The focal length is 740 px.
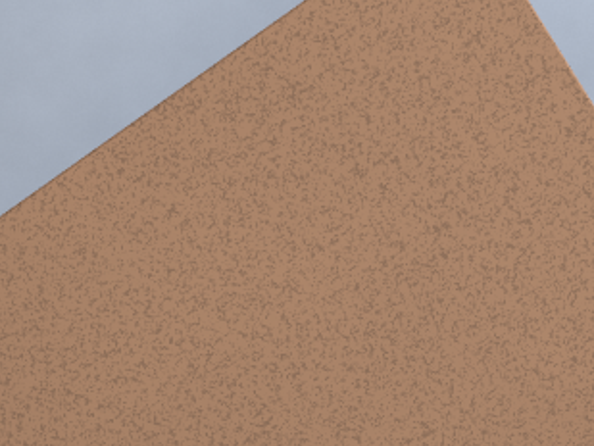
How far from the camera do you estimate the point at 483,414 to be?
21.1 centimetres

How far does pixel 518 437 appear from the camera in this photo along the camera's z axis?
21.2cm

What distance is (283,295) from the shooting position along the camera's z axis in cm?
20.7

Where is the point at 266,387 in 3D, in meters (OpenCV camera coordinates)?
(-0.009, 0.047, 0.208)

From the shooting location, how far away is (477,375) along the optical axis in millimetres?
210

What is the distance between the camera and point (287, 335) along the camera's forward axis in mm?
207

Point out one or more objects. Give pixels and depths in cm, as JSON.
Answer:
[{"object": "box", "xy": [310, 346], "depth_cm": 20.8}]

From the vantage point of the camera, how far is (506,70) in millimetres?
205

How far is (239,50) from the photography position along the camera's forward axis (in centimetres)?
20.2

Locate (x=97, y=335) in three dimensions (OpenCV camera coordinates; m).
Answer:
(-0.056, 0.032, 0.205)

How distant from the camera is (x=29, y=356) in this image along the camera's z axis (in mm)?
205
